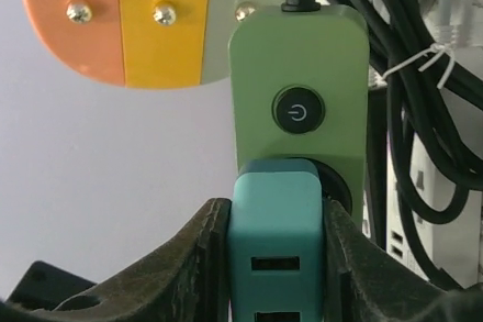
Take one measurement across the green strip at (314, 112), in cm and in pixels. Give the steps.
Real size ≈ 4.2 cm
Endpoints: (234, 110), (366, 114)
Apparent size = √((366 − 234)² + (114 − 110)²) = 132 px
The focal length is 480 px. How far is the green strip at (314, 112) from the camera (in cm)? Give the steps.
Depth = focal length × real size ÷ apparent size = 480 × 4.2 ÷ 132 = 15.3 cm
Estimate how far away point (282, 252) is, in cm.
12.9
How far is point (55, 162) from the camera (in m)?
0.657
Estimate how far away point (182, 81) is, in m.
0.525
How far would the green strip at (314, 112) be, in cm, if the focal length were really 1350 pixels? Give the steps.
Depth = focal length × real size ÷ apparent size = 1350 × 4.2 ÷ 132 = 43.0 cm
